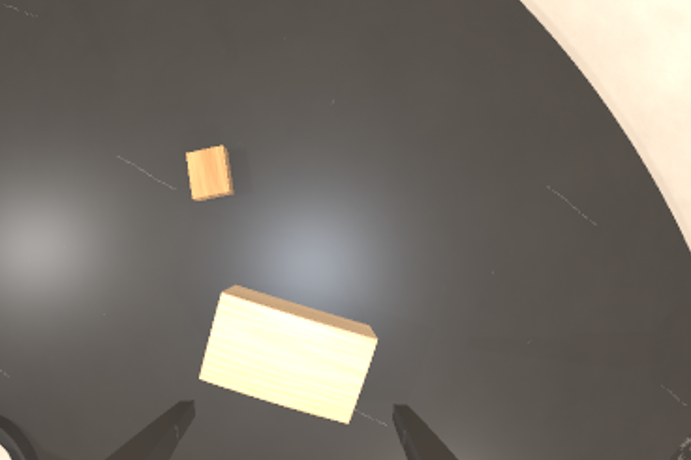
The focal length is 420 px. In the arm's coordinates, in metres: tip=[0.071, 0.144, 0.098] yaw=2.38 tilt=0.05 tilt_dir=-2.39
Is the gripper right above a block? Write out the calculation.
Block: at (288, 353)
Spot straight below the gripper: (302, 347)
Offset right in the image: about -0.009 m
Offset up in the image: about -0.004 m
Image right, in the arm's axes = (cos(yaw), sin(yaw)) = (cos(2.38), sin(2.38)) = (-0.724, 0.690)
Image up, in the arm's axes = (-sin(yaw), cos(yaw)) = (-0.690, -0.724)
Move = offset right * image right + offset up * image up = -0.009 * (-0.724, 0.690) + (-0.004) * (-0.690, -0.724) = (0.009, -0.003) m
New position = tip + move = (0.071, 0.144) + (0.009, -0.003) = (0.080, 0.141) m
Length of the move = sqrt(0.009^2 + (-0.003)^2) = 0.009 m
Lined up (within 0.02 m)? 0.009 < 0.02, so yes
